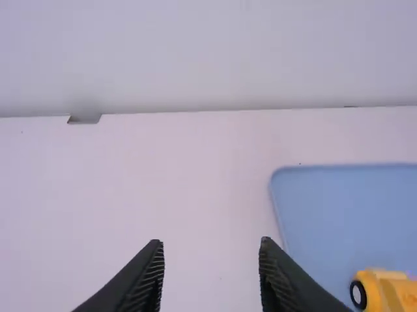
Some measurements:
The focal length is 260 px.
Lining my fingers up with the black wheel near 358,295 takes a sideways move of 0.16 metres right.
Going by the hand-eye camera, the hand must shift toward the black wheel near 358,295 down.
